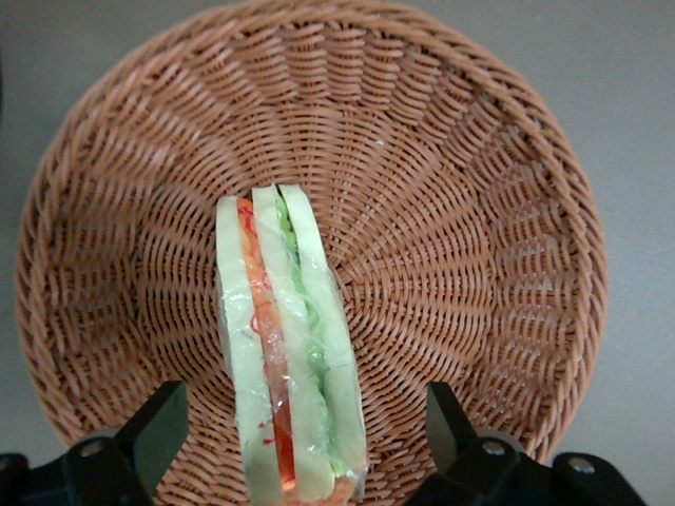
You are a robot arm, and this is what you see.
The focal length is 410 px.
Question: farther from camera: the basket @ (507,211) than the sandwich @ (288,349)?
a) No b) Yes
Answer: b) Yes

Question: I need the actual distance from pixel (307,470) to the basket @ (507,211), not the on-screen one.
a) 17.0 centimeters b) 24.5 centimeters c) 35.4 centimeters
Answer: a) 17.0 centimeters

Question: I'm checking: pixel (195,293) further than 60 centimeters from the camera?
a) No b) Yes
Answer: a) No

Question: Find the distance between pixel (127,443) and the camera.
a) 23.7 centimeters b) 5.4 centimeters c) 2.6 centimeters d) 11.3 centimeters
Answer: d) 11.3 centimeters

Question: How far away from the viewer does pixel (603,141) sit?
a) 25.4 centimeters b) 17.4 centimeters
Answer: a) 25.4 centimeters

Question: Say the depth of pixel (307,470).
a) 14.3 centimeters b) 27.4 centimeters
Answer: a) 14.3 centimeters

